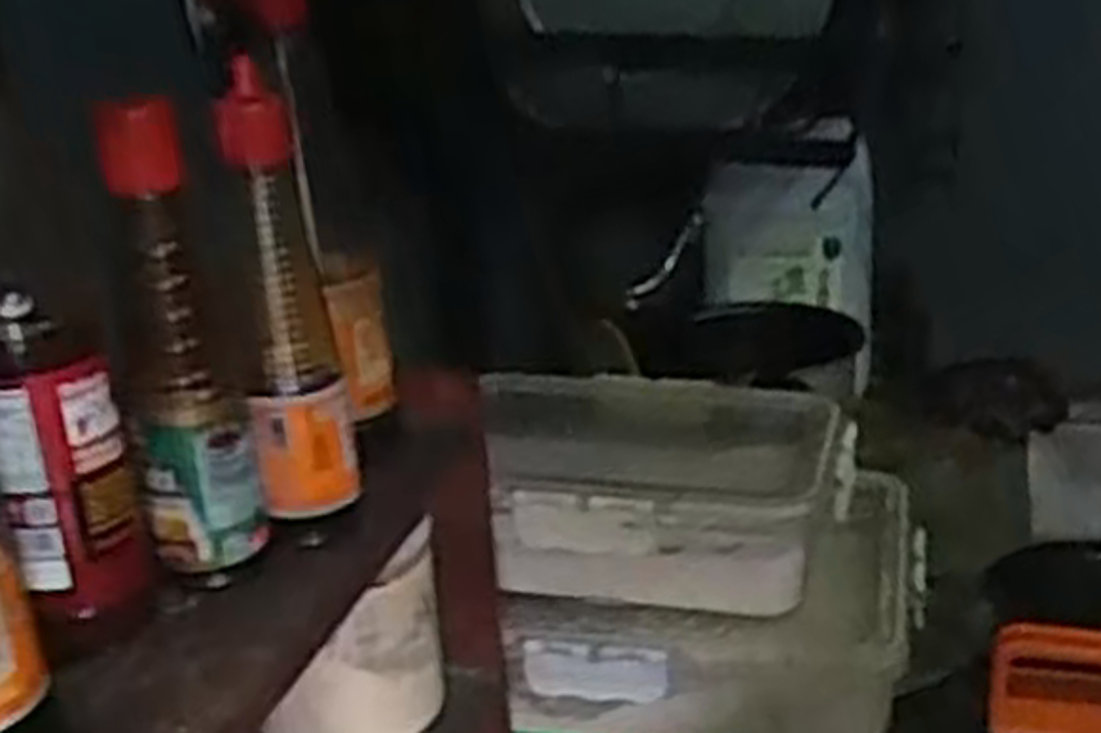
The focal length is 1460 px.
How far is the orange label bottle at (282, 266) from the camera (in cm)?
49.5
